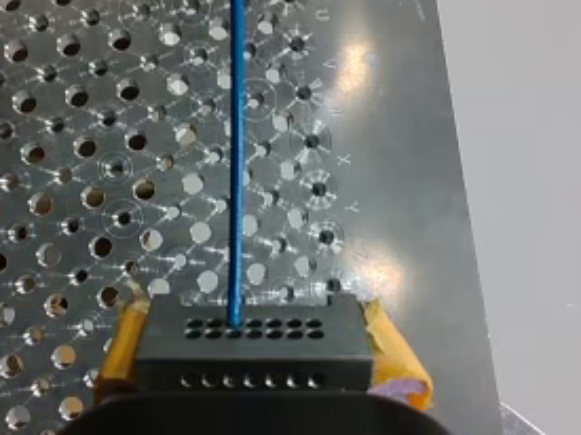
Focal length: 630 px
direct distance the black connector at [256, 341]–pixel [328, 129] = 7 inches
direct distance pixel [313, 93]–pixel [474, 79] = 3 inches
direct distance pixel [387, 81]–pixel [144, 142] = 4 inches
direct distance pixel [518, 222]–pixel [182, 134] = 6 inches
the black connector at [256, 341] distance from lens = 4 inches
